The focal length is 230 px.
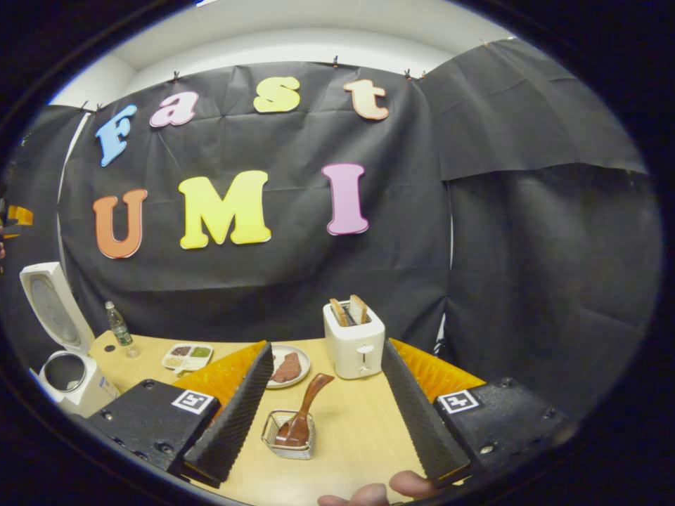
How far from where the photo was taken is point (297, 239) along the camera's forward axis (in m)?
0.804

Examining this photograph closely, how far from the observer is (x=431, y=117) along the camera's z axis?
0.828 metres

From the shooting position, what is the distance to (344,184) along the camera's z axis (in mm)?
814

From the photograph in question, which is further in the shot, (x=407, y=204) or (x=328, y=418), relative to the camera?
(x=407, y=204)

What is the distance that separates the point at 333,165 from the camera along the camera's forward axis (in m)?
0.800

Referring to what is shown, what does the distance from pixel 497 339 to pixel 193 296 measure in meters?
1.137

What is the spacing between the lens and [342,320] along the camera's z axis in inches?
20.59

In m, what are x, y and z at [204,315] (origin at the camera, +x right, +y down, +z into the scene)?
(-0.501, 0.269, 0.727)

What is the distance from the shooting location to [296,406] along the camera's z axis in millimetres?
385

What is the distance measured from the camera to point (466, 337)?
76.8 centimetres

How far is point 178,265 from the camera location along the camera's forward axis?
69.3 centimetres

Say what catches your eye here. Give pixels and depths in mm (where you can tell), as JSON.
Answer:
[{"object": "wooden table", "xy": [349, 429]}, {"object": "black cloth wall", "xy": [293, 281], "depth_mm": 814}]

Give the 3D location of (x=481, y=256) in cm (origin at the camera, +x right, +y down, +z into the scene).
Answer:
(53.5, 1.1, 72.0)

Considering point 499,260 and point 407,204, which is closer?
point 499,260

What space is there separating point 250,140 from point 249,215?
342mm

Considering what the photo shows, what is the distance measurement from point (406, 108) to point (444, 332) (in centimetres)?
118.3

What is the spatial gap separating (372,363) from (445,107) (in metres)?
1.142

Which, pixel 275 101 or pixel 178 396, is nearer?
pixel 178 396
